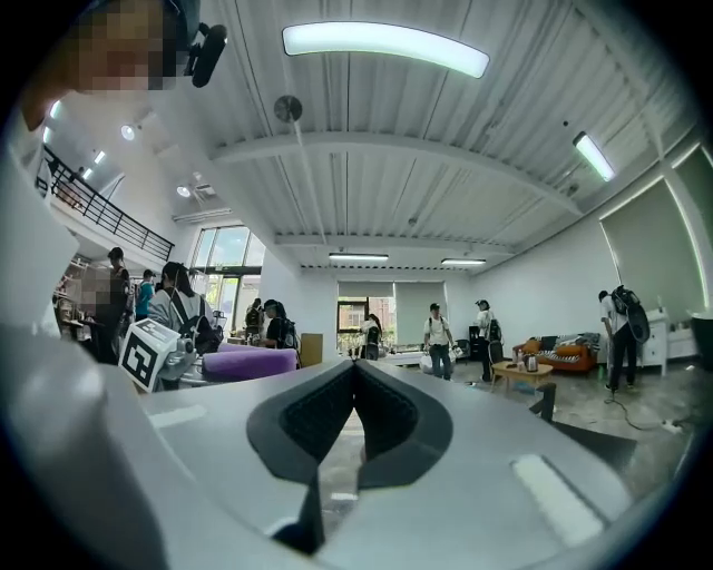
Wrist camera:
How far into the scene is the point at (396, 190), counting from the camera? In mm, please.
approximately 2082 mm
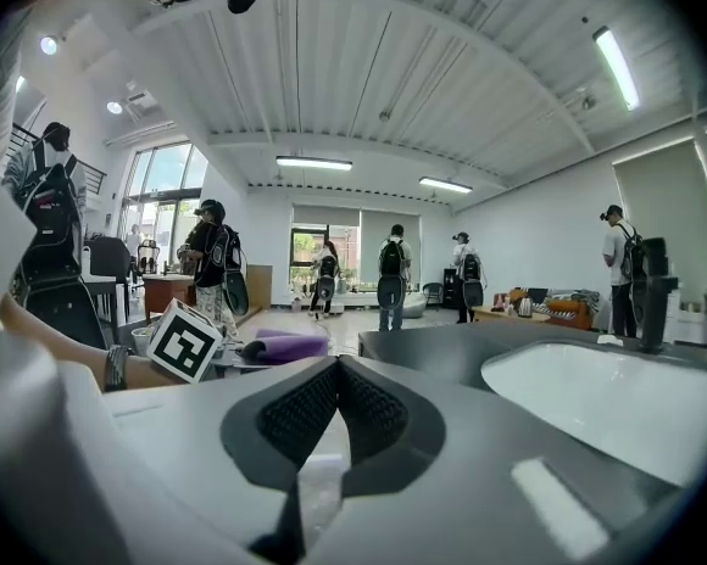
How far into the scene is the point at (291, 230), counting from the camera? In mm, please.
approximately 4252 mm
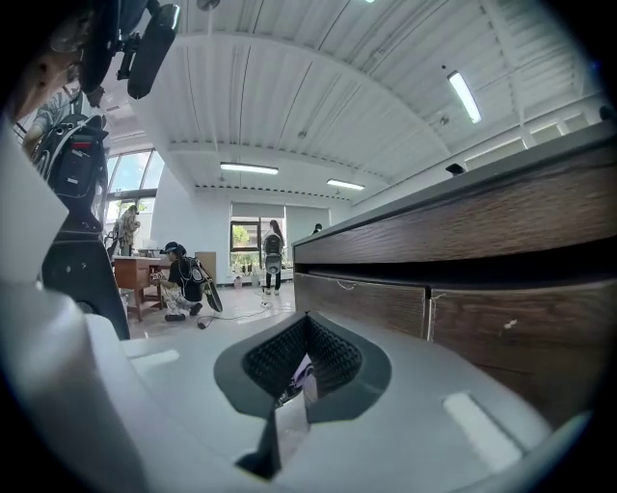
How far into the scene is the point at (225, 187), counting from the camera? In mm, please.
approximately 3949 mm
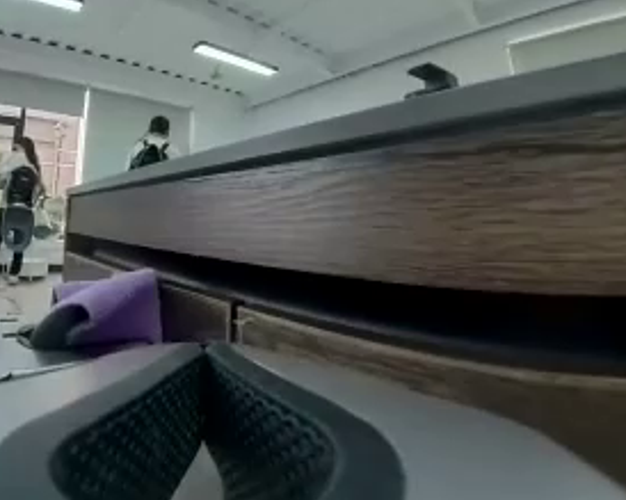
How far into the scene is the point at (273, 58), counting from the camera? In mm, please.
approximately 3968 mm
